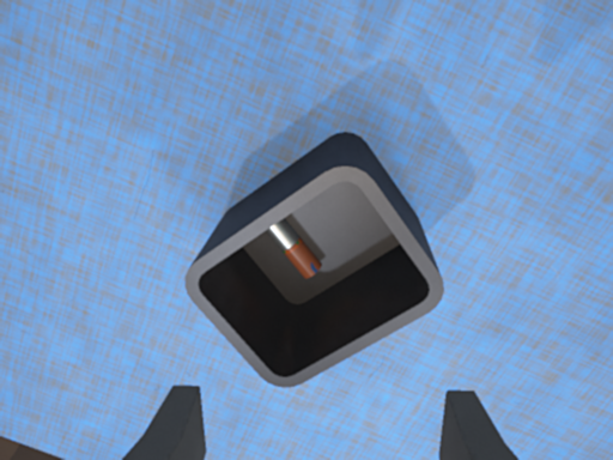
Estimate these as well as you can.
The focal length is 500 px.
quick q: point (49, 374) farther from cam than point (492, 146)? Answer in JSON. Answer: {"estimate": true}
quick q: point (37, 333) farther from cam than the battery at (295, 248)? Answer in JSON. Answer: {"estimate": true}
quick q: point (261, 380) farther from cam than point (6, 143)? Answer in JSON. Answer: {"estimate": true}
quick q: the bin at (350, 277) farther from cam than point (250, 216)? Answer in JSON. Answer: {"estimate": true}
What distance separates point (526, 342) from the camera? Use inches. Answer in JSON. Answer: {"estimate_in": 13.2}
